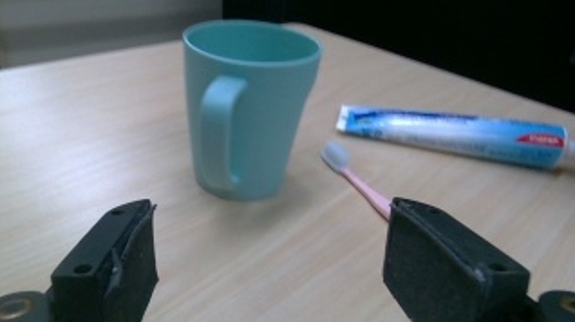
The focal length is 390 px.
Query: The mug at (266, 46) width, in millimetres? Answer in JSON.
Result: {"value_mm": 70}
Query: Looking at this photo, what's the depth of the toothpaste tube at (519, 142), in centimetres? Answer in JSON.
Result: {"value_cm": 33.0}
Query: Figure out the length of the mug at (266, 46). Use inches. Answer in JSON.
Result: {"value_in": 4.9}
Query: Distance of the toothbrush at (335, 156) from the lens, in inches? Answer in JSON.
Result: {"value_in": 12.8}
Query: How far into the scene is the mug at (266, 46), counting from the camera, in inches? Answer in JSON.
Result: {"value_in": 11.1}
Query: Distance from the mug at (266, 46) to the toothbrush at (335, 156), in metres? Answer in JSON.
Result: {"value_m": 0.106}
